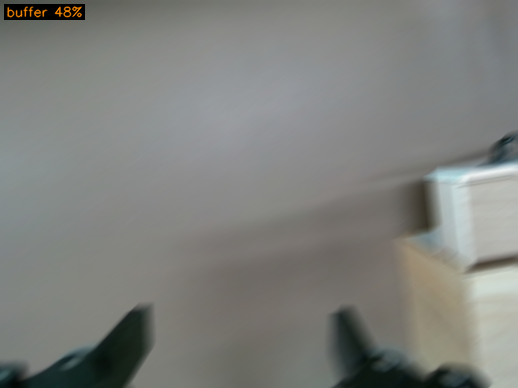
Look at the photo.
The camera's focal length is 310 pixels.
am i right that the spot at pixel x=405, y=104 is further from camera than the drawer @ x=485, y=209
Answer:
yep
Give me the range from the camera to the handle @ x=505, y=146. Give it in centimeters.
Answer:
42.6 cm
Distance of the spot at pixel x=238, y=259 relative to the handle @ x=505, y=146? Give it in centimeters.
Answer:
44.9 cm
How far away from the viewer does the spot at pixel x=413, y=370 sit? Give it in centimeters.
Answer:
10.8 cm
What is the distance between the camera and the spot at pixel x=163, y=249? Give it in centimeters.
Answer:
58.1 cm
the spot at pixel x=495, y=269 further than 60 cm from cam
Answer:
nope
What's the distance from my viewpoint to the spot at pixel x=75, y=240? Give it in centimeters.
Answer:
57.8 cm
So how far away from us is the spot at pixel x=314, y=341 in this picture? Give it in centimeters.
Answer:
60.9 cm
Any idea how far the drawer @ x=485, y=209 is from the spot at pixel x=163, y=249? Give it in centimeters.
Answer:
52.0 cm
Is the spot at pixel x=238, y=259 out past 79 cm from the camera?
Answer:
nope
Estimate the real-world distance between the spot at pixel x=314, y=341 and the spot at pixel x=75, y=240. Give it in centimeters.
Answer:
49.3 cm
